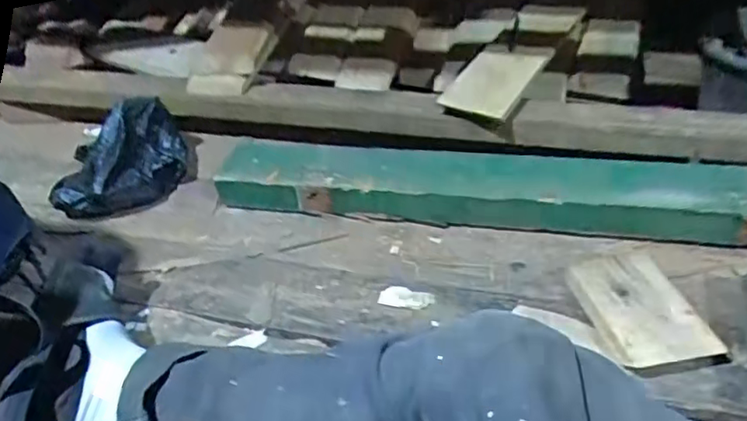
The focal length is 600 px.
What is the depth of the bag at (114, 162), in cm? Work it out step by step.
Edges: (164, 105), (68, 217)
Real size ≈ 23.5 cm
Apparent size = √((164 - 68)² + (217 - 105)²) = 148 px
Depth = focal length · real size / apparent size = 600 · 23.5 / 148 = 95.3 cm
